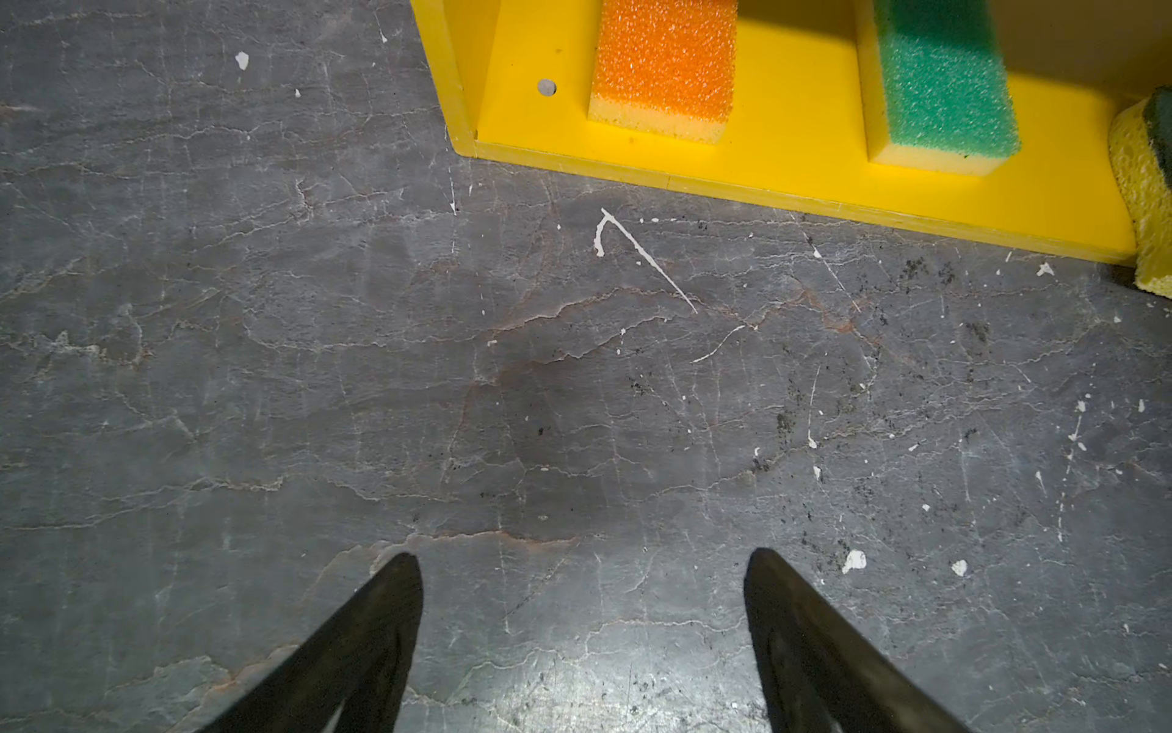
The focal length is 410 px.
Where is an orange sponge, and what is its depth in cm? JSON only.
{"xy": [661, 87], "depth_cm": 19.8}
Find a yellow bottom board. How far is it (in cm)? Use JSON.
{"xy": [787, 159], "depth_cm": 21.8}
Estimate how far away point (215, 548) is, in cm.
16.3
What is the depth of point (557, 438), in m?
0.186
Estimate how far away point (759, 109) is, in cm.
22.3
